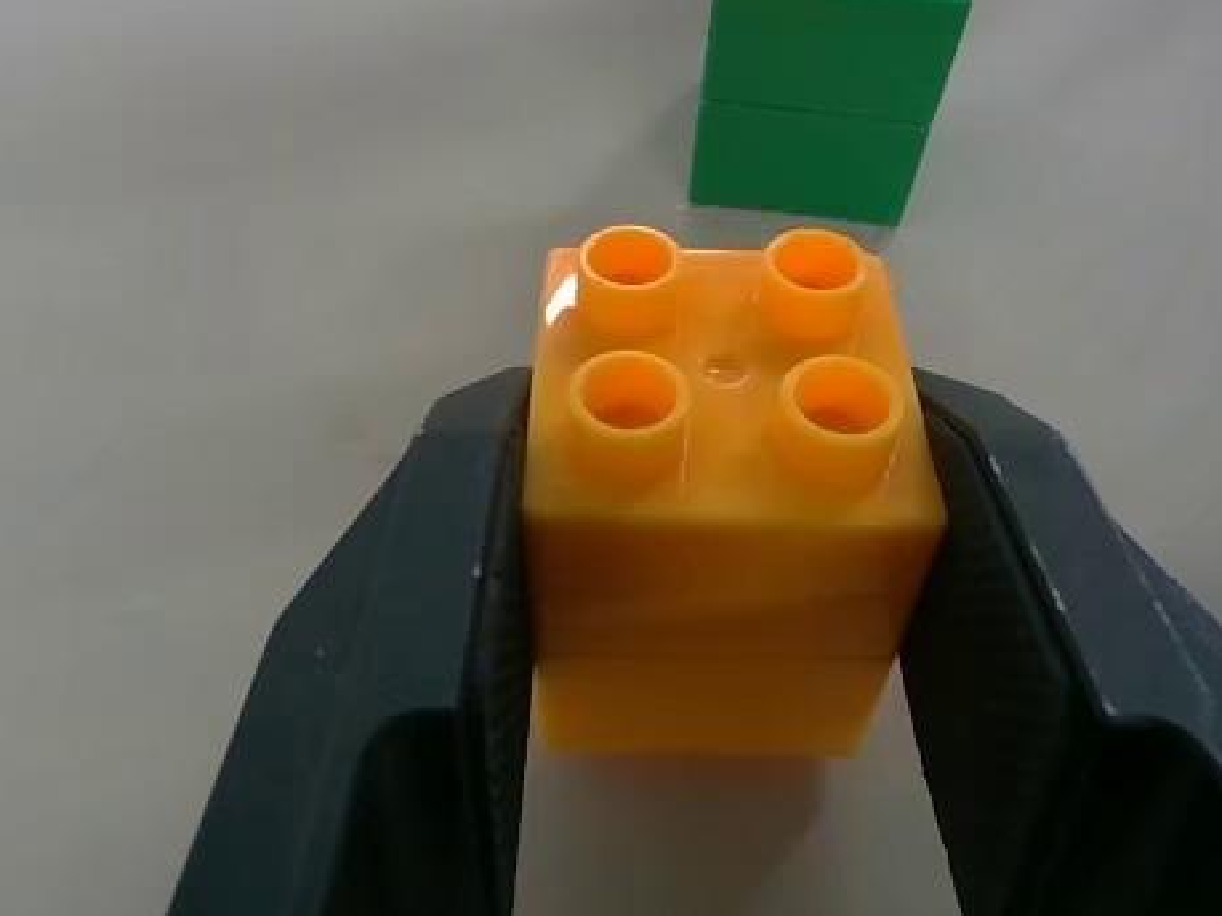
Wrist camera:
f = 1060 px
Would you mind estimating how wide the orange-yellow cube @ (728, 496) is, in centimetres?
3.1 cm.

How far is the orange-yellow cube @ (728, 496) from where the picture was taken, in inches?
3.0 in.

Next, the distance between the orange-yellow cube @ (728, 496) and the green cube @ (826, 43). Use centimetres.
8.2 cm.

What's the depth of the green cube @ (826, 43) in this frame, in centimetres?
13.9 cm.

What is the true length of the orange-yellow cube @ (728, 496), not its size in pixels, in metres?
0.045 m.

